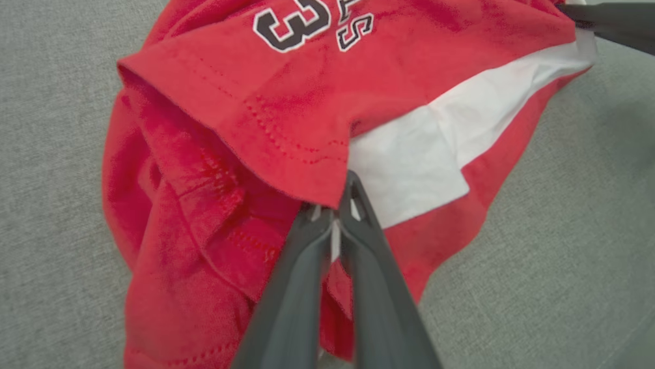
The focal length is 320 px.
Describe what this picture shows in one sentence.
A dark gripper holds the edge of a crumpled red garment with a white panel and black lettering over a grey surface, with another dark tool touching the cloth at the upper right.
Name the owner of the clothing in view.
Can't tell from the photo.
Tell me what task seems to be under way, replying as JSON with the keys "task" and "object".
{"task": "handling cloth, possibly to fold or spread it out", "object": "red and white garment"}
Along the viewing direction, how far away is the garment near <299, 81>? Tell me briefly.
Estimated at 10.7 cm.
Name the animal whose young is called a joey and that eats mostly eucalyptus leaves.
The koala.
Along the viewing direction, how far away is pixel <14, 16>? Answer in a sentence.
The depth is 15.0 cm.
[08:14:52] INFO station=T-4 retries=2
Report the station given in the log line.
The station is T-4.
